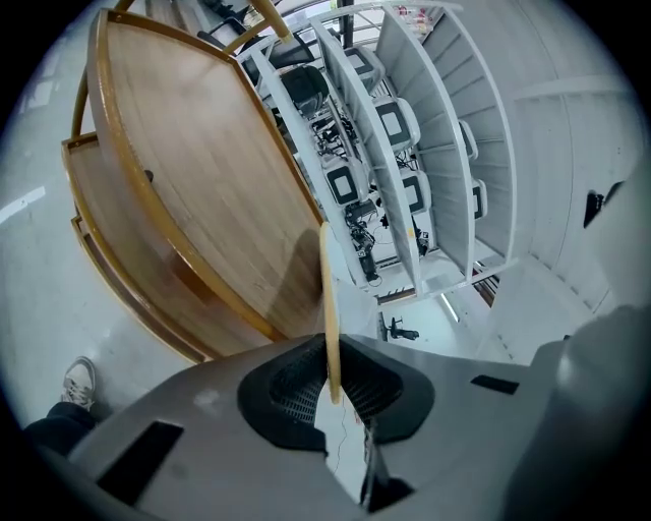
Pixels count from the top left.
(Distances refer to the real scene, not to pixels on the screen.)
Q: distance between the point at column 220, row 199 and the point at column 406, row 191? It's about 1052 millimeters.
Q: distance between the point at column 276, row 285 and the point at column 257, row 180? It's about 139 millimeters.
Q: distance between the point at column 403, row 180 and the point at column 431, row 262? It's about 953 millimeters.
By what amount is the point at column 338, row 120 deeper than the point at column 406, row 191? 874 millimeters more distance.
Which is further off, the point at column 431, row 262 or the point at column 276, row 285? I'd go with the point at column 431, row 262.
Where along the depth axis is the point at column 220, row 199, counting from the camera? Looks like 118 millimeters.
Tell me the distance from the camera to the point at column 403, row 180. About 856 millimeters.
